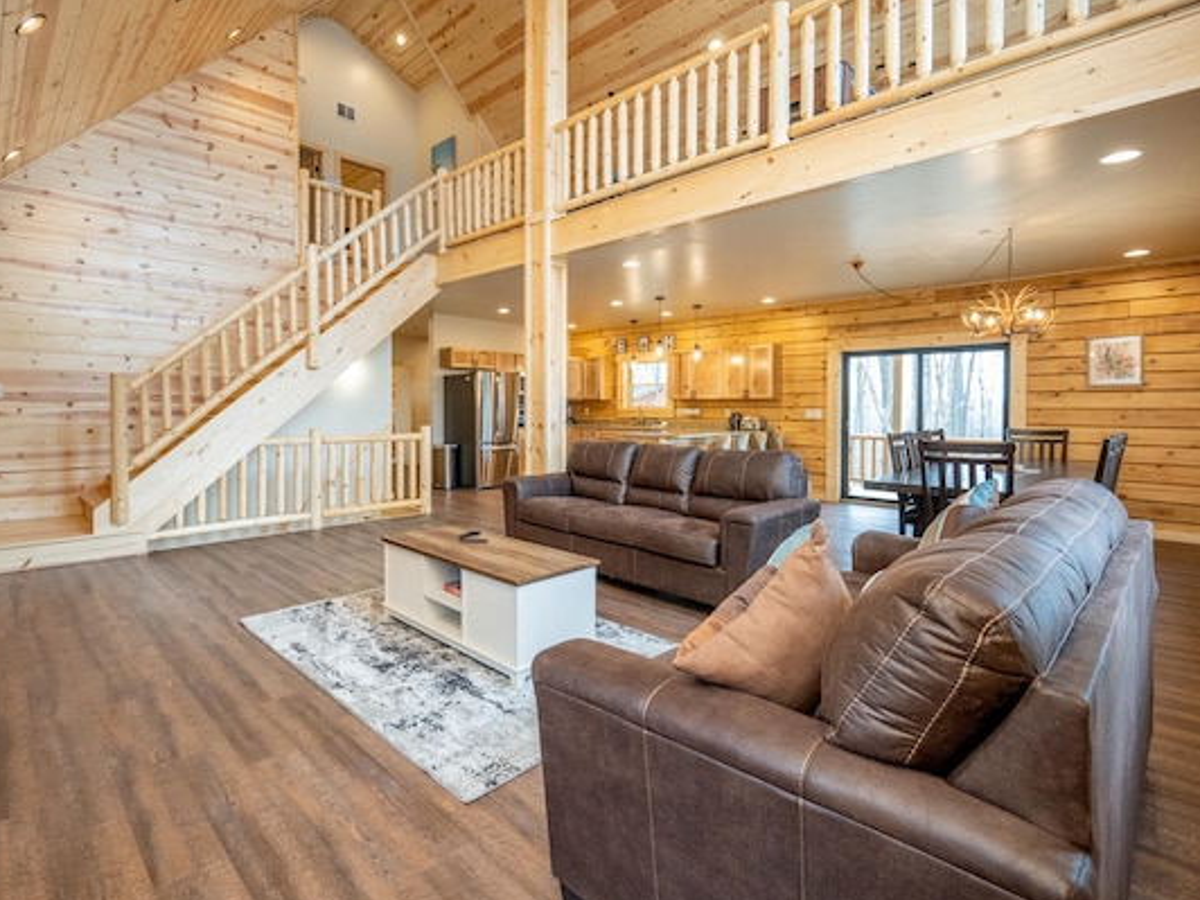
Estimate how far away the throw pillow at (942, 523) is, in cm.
211.1
